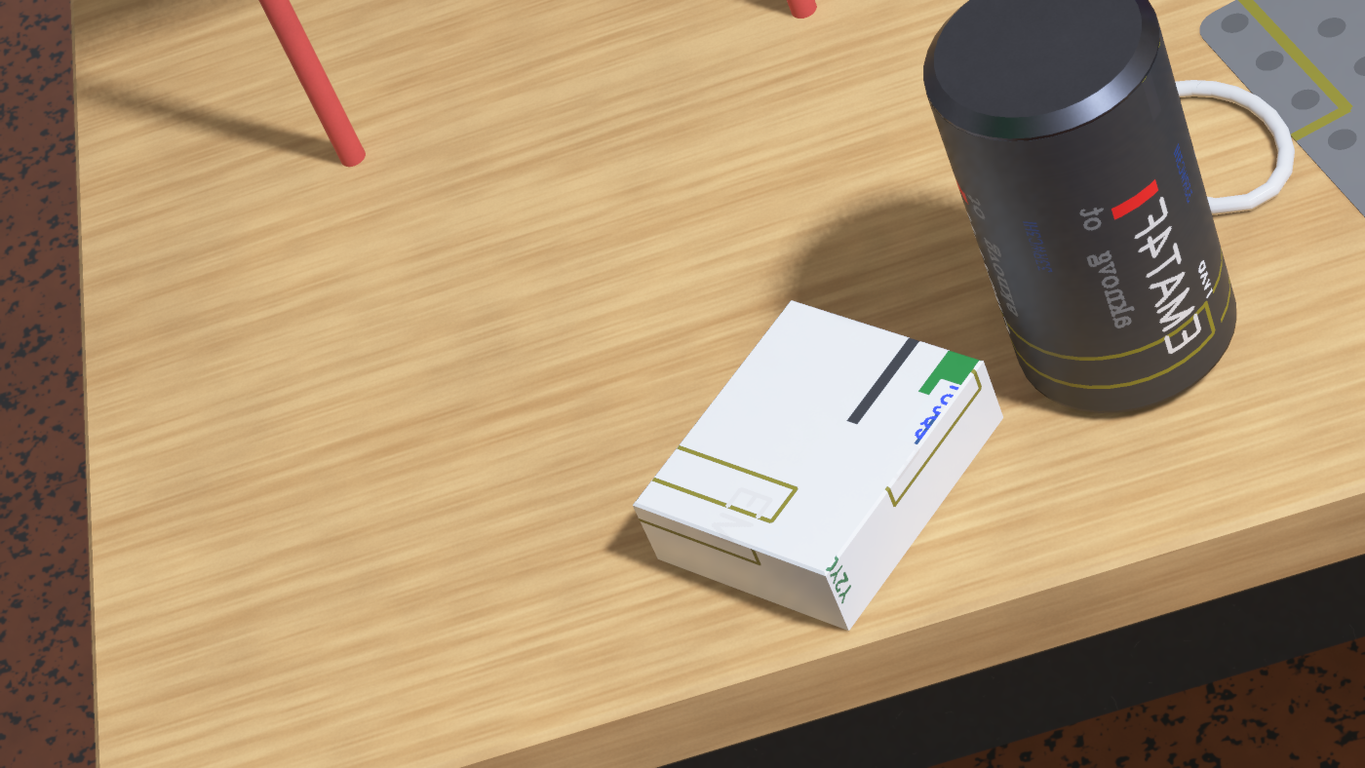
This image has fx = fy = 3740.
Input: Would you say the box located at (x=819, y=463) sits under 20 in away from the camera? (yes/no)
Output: no
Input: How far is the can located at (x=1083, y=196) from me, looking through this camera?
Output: 40.1 in
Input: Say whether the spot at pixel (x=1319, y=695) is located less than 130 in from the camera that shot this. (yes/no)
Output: yes
